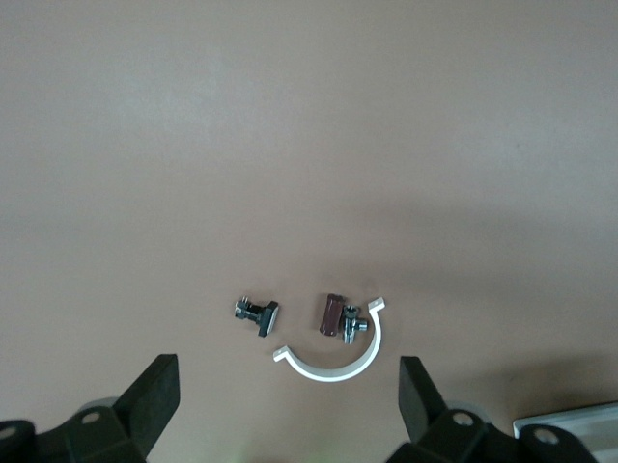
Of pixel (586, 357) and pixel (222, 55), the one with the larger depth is pixel (586, 357).
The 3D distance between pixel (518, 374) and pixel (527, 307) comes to 12 centimeters.
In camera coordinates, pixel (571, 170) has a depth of 55 centimeters.
